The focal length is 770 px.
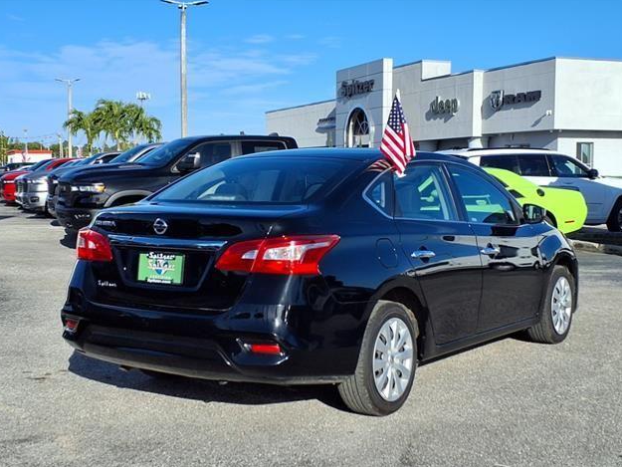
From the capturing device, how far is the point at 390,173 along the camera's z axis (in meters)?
5.24

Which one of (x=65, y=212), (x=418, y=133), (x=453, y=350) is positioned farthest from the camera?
(x=418, y=133)

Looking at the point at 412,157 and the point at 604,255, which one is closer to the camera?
the point at 412,157

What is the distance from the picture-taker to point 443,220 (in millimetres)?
5456

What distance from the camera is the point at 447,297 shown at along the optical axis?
5254mm

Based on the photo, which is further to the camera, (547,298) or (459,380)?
(547,298)

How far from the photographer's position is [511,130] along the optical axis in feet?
123

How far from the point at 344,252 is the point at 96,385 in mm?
2273

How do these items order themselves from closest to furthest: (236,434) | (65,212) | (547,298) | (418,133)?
(236,434)
(547,298)
(65,212)
(418,133)

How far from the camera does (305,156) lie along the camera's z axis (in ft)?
18.5

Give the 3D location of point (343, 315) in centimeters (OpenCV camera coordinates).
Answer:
(19, 47, 440)

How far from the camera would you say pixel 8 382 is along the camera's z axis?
5.61 metres

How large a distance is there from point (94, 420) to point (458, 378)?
2592 millimetres

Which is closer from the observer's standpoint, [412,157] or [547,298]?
[412,157]

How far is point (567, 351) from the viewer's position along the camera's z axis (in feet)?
21.5

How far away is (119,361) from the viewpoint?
4.66m

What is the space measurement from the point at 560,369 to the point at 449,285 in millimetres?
1403

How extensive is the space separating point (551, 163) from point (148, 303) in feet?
42.4

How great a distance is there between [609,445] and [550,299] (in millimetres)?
2402

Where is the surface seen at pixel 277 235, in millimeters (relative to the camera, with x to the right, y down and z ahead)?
(-188, 11, 4273)

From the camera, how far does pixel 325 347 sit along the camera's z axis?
433 cm

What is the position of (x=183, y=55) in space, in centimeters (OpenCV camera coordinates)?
(-502, -703, 3027)

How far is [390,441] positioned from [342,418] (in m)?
0.45
